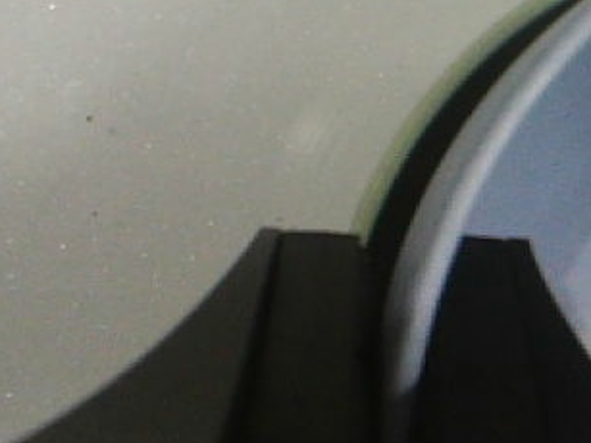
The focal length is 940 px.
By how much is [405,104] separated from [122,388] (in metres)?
0.12

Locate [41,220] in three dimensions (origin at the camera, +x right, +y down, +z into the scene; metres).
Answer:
(-0.047, -0.001, 0.185)

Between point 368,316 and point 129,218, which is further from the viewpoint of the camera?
point 129,218

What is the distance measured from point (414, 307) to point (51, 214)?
10.3cm

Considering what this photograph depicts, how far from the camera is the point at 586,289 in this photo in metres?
0.16

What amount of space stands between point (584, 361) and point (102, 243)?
0.12 meters

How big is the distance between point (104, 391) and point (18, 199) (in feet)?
0.34

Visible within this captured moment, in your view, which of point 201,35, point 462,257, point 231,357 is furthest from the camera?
point 201,35

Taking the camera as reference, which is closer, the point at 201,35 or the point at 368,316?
the point at 368,316

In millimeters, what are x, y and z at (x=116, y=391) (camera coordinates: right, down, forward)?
(-15, 14, 86)

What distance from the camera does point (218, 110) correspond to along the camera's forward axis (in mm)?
186

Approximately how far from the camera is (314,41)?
0.19m

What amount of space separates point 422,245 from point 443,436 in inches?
1.23

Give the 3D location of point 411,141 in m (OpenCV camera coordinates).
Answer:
(0.023, -0.016, 0.190)

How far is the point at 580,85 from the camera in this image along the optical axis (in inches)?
5.28

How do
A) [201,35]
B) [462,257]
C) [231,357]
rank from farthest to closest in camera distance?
[201,35] > [462,257] > [231,357]

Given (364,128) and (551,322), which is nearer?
(551,322)

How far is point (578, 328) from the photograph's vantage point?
0.16 metres

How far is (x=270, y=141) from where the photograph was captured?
18.7cm

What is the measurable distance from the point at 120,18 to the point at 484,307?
0.11 metres

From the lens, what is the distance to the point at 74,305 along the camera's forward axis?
187 mm

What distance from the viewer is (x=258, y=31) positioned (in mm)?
185

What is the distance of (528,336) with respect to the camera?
0.10 m
